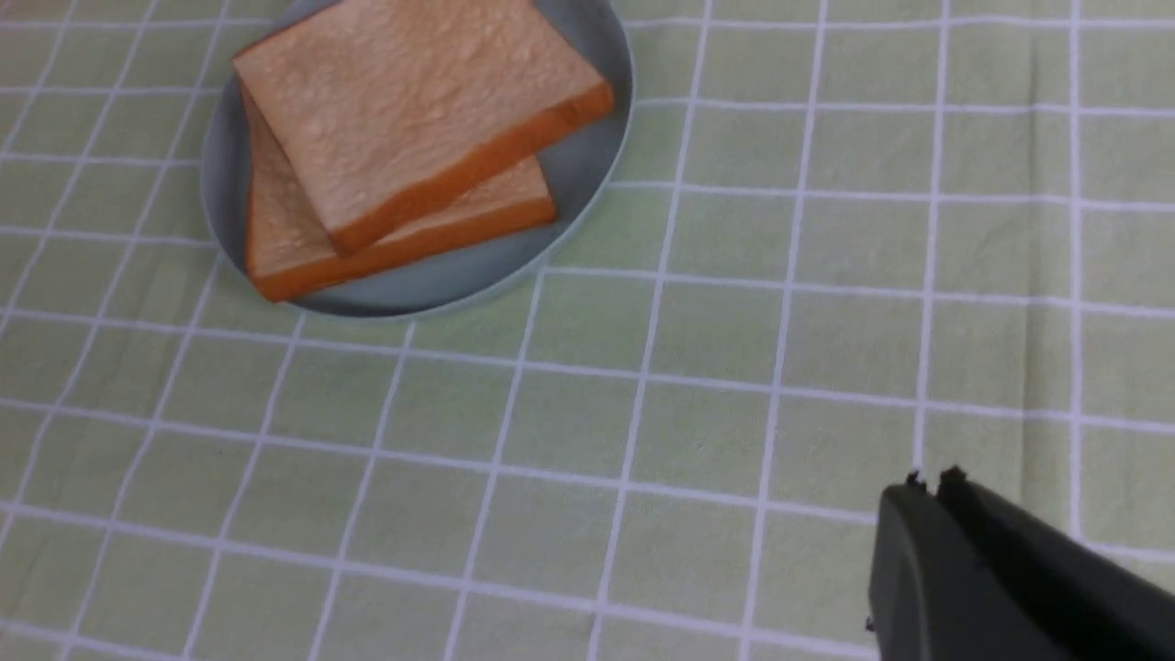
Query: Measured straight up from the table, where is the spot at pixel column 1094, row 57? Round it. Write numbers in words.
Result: zero centimetres
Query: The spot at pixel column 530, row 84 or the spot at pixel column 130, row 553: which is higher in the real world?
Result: the spot at pixel column 530, row 84
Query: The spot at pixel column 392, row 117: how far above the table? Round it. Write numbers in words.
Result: four centimetres
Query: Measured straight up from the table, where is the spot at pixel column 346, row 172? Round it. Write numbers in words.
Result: four centimetres
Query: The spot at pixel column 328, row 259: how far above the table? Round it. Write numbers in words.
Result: three centimetres
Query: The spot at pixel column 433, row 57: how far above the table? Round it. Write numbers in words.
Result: four centimetres
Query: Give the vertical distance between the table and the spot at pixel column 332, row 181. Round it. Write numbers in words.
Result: five centimetres
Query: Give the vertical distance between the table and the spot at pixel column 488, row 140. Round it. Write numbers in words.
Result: four centimetres
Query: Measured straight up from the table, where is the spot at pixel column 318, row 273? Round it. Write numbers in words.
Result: three centimetres
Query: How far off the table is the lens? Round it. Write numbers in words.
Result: twenty-eight centimetres
